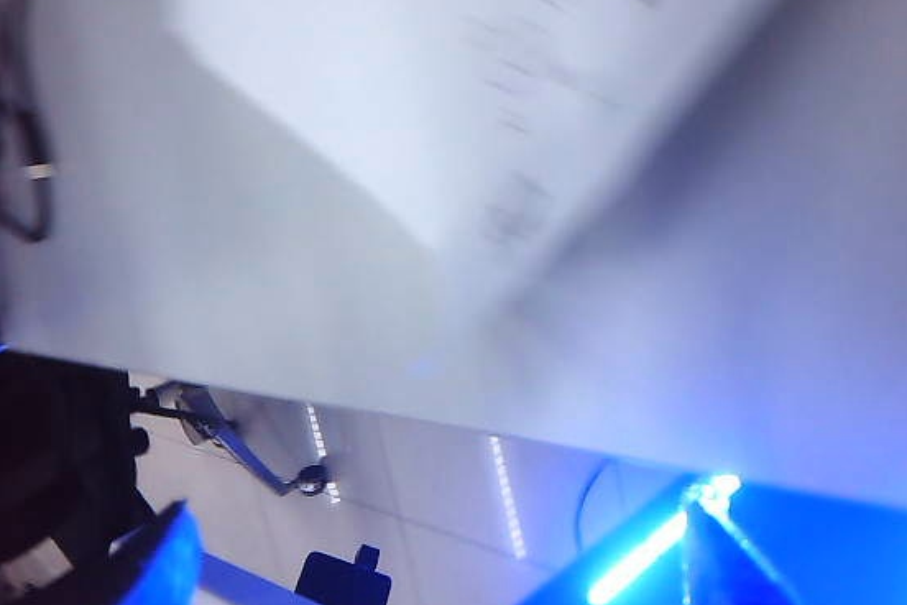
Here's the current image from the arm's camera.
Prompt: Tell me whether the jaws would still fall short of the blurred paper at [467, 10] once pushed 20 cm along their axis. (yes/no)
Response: No.

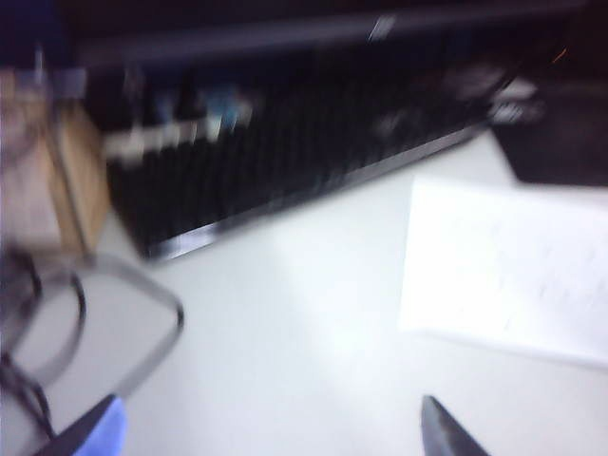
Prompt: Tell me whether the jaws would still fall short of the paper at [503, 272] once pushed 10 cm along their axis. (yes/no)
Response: Yes.

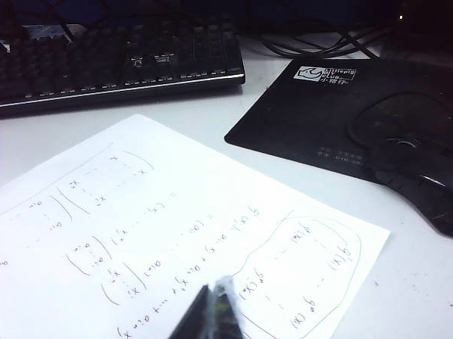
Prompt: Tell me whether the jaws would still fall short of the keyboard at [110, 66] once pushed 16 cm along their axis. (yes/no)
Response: Yes.

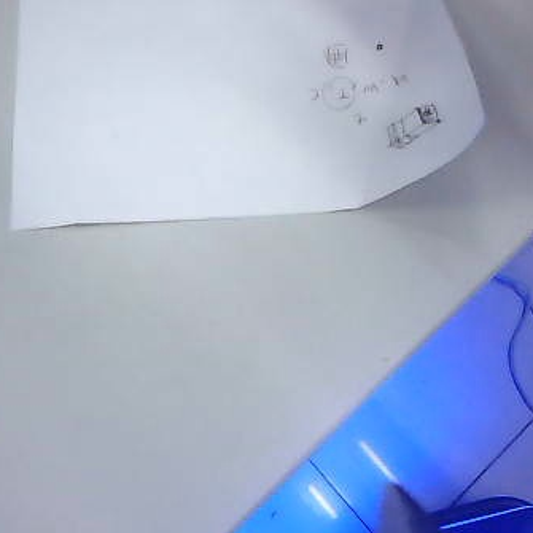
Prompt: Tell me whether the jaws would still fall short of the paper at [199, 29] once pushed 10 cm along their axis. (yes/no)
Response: Yes.

